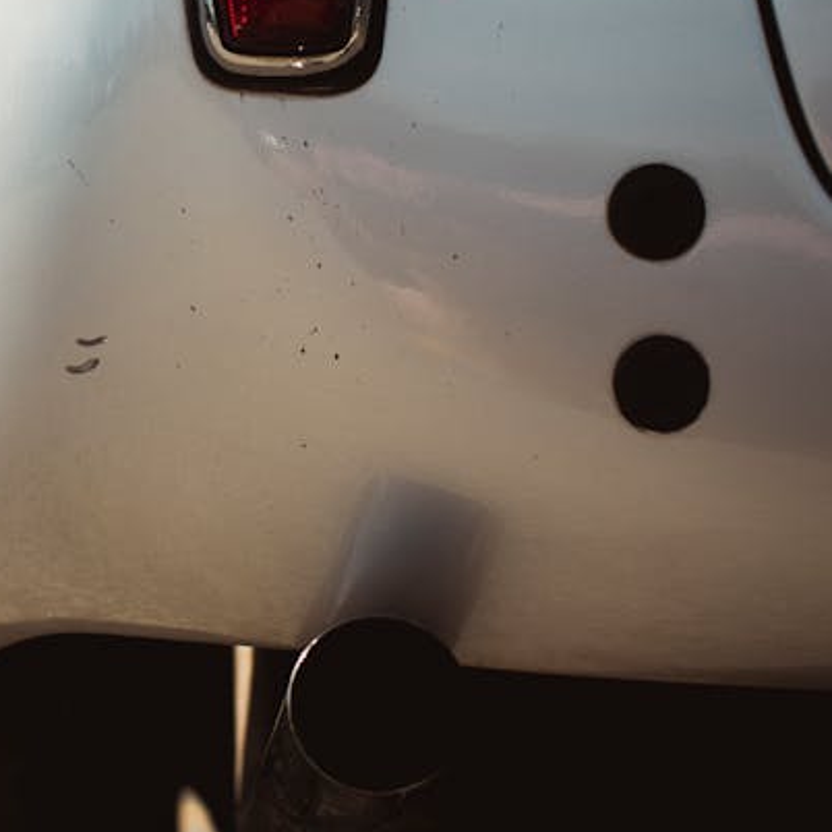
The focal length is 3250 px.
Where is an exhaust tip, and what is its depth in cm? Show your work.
Pixel: (375, 704)
Endpoints: (344, 619), (404, 789)
Apparent span = √((404 - 344)² + (789 - 619)²) = 180 px
Actual span ≈ 7.0 cm
Distance from the camera = focal length · actual span / apparent span = 3250 · 7.0 / 180 = 126.4 cm
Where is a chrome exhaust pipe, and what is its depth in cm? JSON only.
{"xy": [340, 758], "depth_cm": 126.3}
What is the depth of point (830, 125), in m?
1.202
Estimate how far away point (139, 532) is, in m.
1.271
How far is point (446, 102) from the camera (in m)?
1.222
